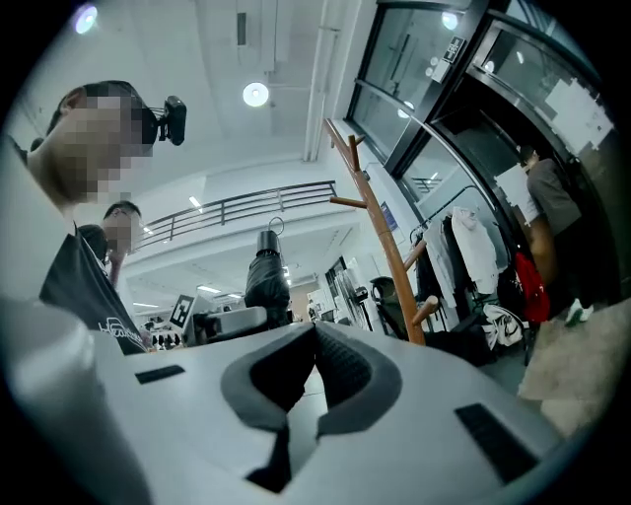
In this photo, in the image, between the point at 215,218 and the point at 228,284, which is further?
the point at 228,284

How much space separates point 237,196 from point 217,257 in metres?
1.324

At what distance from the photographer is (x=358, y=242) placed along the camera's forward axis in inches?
118.46

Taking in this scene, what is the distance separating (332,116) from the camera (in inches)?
97.72

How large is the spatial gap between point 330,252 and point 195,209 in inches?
144.41

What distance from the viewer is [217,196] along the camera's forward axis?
9.284 ft

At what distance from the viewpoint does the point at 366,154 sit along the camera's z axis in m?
2.140

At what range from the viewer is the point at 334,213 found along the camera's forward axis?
9.245ft

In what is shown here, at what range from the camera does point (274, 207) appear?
287.3 cm

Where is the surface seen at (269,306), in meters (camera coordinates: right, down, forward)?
(-0.061, 0.073, 0.185)

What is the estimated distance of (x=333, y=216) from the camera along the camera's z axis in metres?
2.800

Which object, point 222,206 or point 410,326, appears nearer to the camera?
point 410,326

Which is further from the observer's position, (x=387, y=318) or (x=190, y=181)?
(x=190, y=181)

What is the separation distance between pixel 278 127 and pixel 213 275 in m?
4.254

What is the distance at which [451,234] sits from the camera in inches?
38.61

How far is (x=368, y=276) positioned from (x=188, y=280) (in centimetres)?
419.7

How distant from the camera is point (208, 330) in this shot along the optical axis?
16.5 centimetres

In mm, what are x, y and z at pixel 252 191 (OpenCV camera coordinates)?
(-1365, -1278, 2957)

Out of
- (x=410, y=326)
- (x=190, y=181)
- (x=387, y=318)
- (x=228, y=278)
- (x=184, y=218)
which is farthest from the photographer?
(x=228, y=278)

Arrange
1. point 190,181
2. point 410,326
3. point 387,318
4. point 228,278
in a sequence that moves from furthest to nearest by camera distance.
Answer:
1. point 228,278
2. point 190,181
3. point 387,318
4. point 410,326

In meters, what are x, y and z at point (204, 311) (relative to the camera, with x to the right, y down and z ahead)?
(-0.168, 0.091, 0.186)

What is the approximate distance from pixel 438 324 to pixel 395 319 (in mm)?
1125

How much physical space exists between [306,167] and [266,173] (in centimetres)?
98.3
